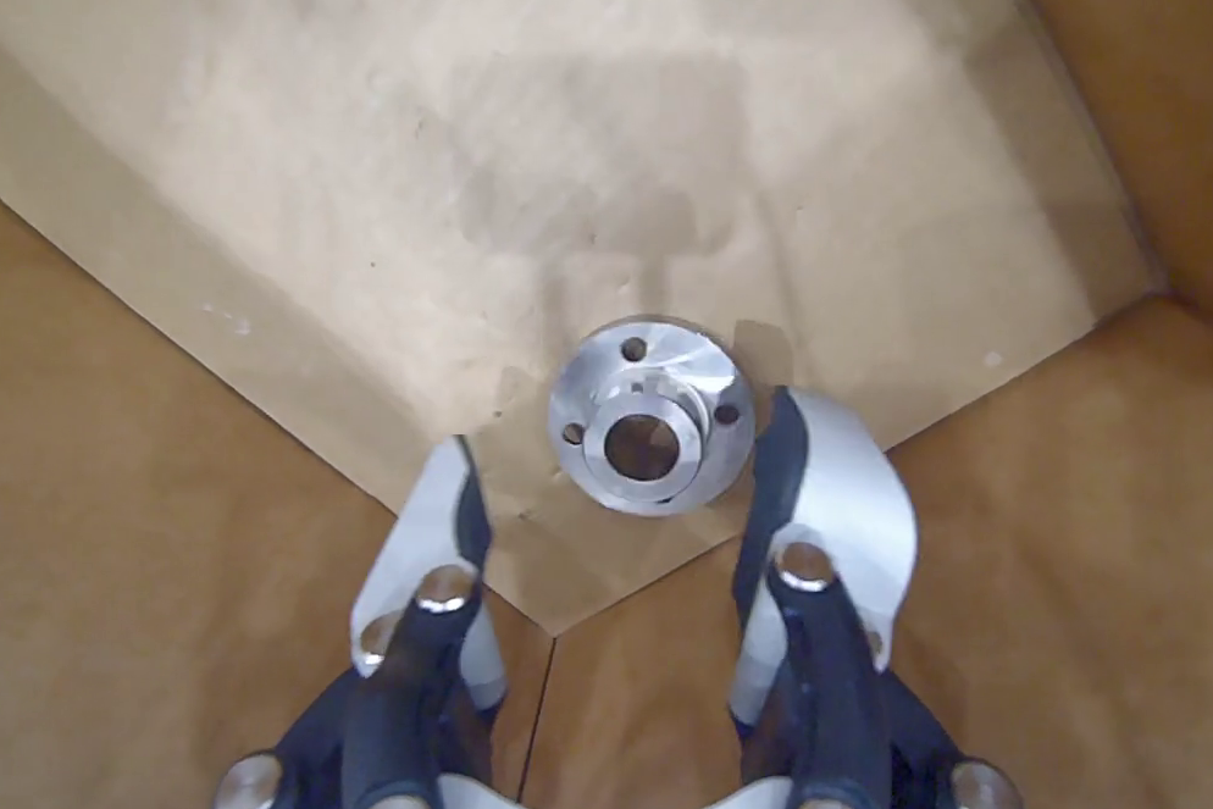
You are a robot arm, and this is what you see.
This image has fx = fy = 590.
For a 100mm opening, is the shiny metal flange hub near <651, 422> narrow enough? yep
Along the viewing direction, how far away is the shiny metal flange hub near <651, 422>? 14.9cm
